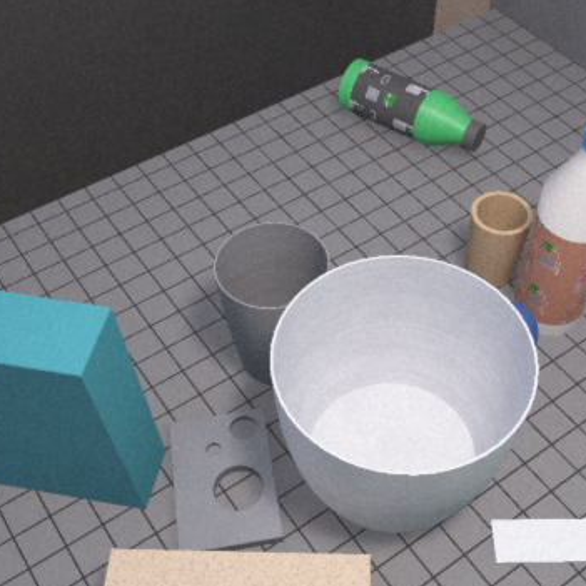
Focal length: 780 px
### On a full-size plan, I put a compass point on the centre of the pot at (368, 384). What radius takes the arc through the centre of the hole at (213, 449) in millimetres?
144

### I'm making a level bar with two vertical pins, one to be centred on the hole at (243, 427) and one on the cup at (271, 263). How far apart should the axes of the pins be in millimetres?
88

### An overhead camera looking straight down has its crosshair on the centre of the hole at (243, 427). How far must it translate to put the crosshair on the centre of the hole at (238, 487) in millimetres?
54

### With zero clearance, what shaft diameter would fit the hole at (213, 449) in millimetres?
13

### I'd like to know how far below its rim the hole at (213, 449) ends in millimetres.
5

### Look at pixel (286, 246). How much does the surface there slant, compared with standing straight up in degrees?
2

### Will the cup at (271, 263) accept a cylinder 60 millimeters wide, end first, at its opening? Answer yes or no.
yes

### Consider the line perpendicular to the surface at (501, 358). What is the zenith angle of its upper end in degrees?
86

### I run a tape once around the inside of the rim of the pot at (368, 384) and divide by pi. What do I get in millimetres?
174

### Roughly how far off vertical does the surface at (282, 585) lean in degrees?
90

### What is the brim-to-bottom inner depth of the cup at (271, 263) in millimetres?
115

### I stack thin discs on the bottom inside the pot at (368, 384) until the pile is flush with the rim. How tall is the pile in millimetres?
137

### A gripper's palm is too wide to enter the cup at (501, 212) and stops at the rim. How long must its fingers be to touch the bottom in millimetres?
73

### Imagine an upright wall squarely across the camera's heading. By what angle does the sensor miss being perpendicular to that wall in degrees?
40

